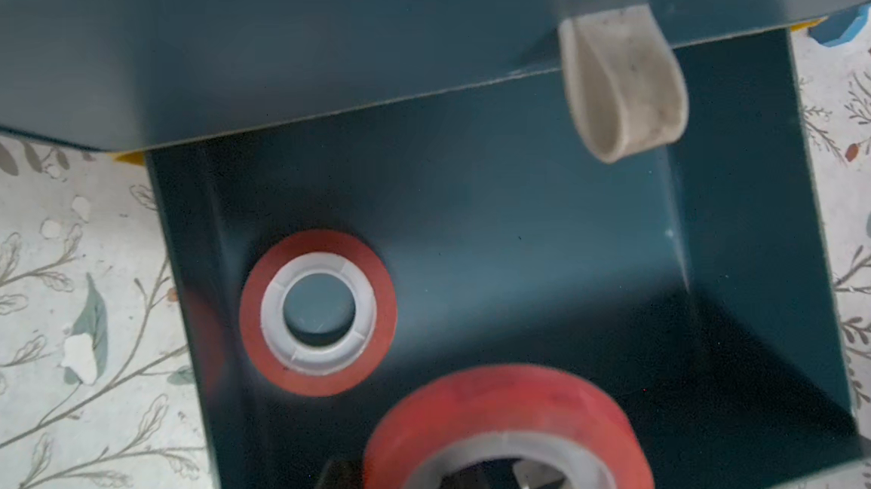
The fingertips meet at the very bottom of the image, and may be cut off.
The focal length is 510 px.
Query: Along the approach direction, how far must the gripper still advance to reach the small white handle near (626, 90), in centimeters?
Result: Looks like 1.1 cm.
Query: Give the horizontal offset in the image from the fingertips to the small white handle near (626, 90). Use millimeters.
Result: Maybe 31 mm to the right.
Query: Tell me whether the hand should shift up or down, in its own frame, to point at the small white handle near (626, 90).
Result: Move up.
